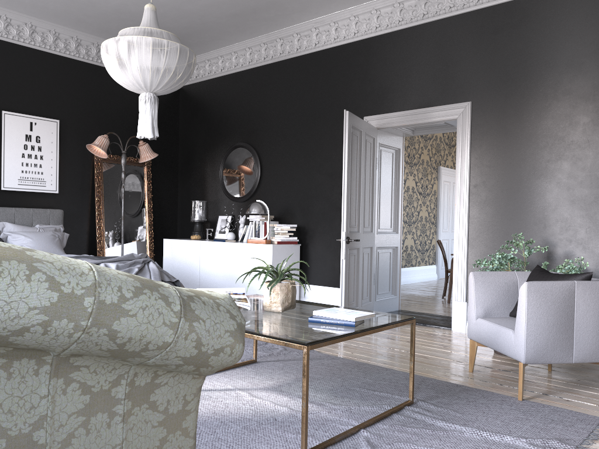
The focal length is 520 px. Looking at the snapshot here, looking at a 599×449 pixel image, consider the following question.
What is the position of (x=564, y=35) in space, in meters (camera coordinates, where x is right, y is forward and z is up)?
(2.59, 5.07, 1.95)

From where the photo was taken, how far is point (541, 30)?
17.1 feet

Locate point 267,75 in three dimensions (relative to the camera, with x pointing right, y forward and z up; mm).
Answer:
(-472, 7685, 2368)

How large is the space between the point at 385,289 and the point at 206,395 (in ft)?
12.7

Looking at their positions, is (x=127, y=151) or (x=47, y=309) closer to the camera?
(x=47, y=309)

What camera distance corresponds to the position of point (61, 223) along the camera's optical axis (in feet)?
24.3

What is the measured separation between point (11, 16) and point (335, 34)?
14.1 ft

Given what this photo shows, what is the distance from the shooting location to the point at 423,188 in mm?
11069

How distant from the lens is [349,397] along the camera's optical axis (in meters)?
3.42

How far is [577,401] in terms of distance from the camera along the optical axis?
3460mm

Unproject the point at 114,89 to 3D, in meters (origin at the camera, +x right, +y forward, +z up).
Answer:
(-2.90, 8.14, 2.29)

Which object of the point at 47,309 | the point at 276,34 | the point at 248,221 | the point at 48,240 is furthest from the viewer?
the point at 248,221

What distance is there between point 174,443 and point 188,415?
3.3 inches

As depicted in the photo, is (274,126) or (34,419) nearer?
(34,419)

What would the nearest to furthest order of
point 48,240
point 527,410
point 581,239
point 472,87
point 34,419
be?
point 34,419 → point 527,410 → point 581,239 → point 472,87 → point 48,240

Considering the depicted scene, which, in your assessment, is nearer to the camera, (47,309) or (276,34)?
(47,309)

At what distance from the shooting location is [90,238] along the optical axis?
791cm

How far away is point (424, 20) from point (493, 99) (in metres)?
1.30

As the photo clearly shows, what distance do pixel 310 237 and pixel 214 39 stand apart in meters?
3.36

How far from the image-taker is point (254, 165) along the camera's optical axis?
7823mm

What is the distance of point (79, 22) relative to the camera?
7233mm

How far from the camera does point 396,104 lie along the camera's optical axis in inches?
247

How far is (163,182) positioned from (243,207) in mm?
1754
